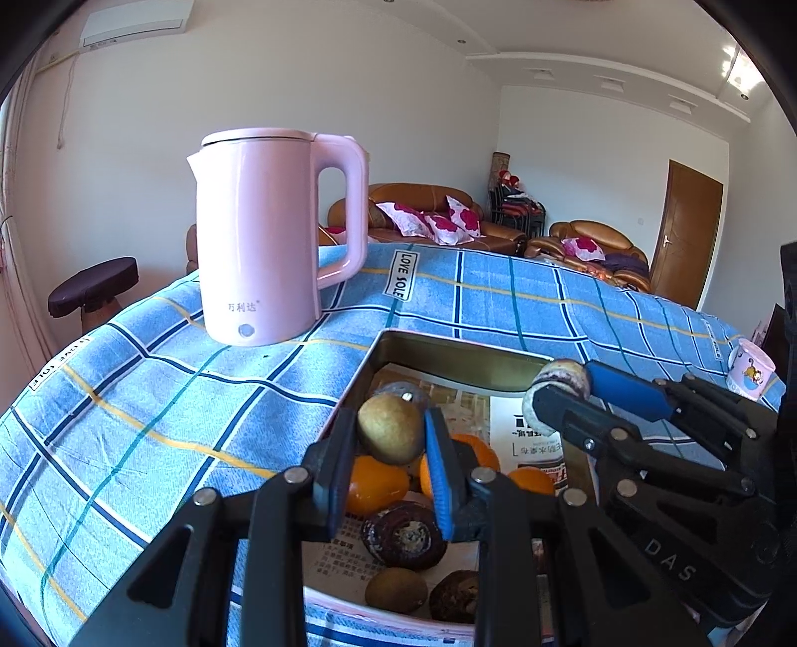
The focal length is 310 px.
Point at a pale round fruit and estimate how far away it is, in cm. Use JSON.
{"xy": [391, 423], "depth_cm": 10.9}
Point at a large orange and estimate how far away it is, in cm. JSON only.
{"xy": [377, 484], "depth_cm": 14.1}
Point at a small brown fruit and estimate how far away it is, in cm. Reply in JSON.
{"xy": [394, 589], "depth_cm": 9.6}
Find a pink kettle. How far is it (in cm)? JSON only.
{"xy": [261, 279], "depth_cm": 27.0}
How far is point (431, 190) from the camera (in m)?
2.86
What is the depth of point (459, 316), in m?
0.36
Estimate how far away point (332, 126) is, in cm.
203.6
